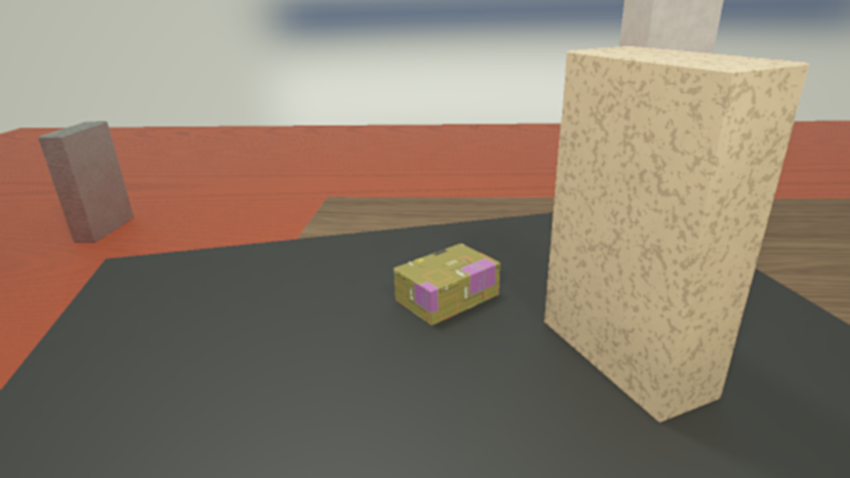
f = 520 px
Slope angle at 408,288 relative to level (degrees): 90 deg
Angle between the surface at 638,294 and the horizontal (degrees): 90 deg
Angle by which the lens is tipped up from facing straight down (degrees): 65 deg
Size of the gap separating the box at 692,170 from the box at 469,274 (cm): 5 centimeters
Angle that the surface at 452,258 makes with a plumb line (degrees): 90 deg
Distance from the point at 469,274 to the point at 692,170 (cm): 21 centimeters
